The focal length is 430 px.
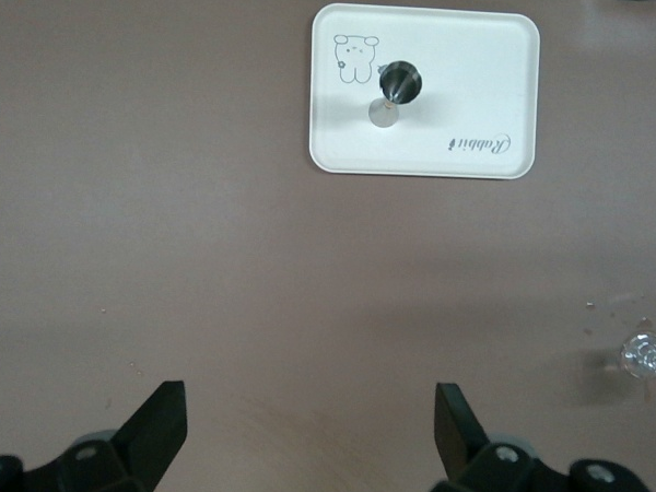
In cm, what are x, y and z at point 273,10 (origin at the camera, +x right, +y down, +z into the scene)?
(-7.2, -31.2, 56.1)

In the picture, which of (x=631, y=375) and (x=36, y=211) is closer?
(x=36, y=211)

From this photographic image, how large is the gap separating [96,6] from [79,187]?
23.6cm

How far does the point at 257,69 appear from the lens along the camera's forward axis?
1.851ft

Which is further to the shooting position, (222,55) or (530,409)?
(530,409)

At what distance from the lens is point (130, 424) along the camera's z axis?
0.397 feet

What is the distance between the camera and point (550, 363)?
598mm

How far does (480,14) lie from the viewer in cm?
56.2

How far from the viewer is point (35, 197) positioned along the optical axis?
562mm

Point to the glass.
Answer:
(645, 356)

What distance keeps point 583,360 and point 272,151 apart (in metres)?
0.531

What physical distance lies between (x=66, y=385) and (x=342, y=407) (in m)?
0.377

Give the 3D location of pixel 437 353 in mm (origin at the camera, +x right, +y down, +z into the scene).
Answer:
(155, 152, 591)

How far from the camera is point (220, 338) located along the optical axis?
1.901 ft

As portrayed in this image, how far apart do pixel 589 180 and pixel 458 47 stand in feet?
0.861

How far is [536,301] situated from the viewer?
0.593 meters

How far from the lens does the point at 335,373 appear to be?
587mm
